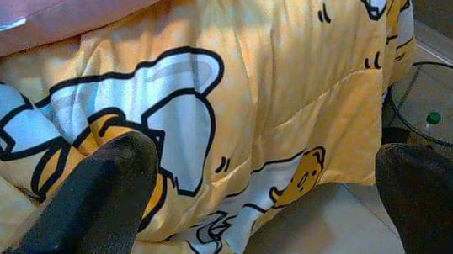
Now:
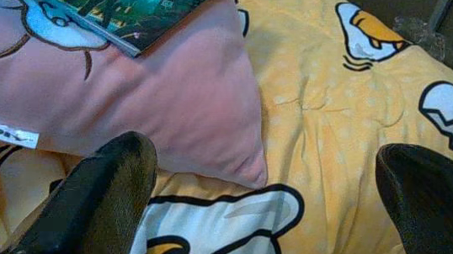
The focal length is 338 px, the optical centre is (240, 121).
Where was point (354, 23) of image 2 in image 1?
out of view
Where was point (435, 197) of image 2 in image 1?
on the gripper
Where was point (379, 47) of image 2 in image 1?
out of view
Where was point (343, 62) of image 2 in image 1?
out of view
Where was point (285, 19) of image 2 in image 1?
out of view
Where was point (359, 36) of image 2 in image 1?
out of view
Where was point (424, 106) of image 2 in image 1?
out of view
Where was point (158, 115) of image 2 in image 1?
out of view
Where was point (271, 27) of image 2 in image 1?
out of view
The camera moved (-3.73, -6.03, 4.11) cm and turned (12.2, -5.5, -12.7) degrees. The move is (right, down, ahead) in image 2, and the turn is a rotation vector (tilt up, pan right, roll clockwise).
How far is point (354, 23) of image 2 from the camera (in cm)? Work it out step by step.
In image 1: out of view, so can't triangulate
Depth ≈ 50.6 cm
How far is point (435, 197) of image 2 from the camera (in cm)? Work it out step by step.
In image 1: it moves with the camera, so can't triangulate
Depth ≈ 7.5 cm
